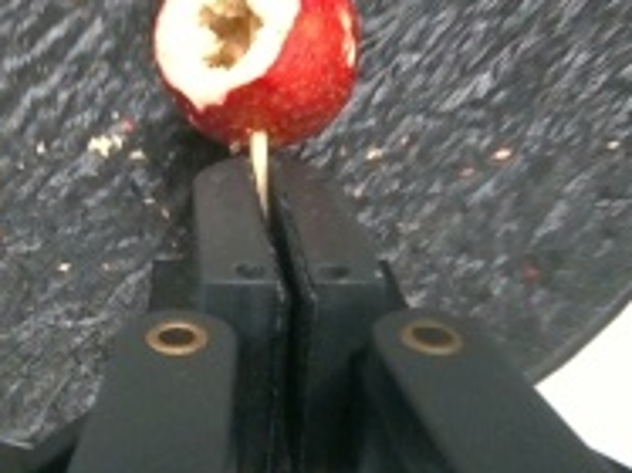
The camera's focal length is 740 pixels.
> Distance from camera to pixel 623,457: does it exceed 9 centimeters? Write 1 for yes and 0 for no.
1
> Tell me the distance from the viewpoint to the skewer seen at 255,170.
10.6 centimeters
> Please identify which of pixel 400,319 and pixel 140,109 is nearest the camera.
pixel 400,319
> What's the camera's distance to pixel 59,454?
6.5 centimeters
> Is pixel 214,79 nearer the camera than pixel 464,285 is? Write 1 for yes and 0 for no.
1
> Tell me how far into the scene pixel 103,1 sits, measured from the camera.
13.8 centimeters
